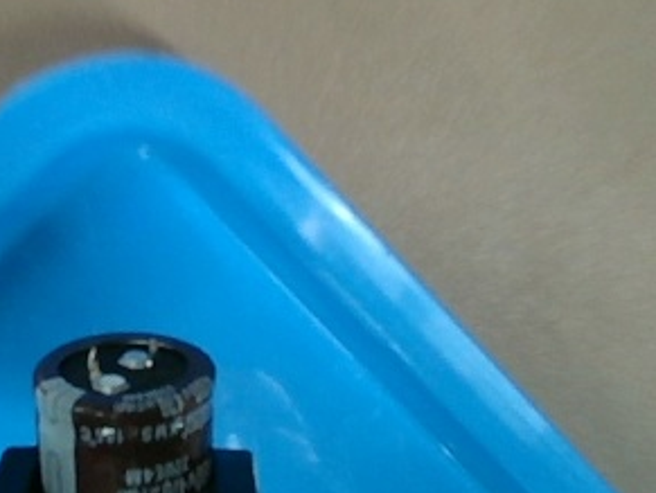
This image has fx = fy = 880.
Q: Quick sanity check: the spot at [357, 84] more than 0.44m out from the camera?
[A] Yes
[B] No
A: [B] No
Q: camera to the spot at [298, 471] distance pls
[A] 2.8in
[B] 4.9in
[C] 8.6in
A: [C] 8.6in
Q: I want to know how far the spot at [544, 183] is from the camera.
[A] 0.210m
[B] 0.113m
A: [A] 0.210m
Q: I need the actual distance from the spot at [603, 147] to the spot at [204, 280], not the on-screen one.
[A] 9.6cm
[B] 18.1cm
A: [A] 9.6cm
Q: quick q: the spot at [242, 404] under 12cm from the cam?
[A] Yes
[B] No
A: [B] No
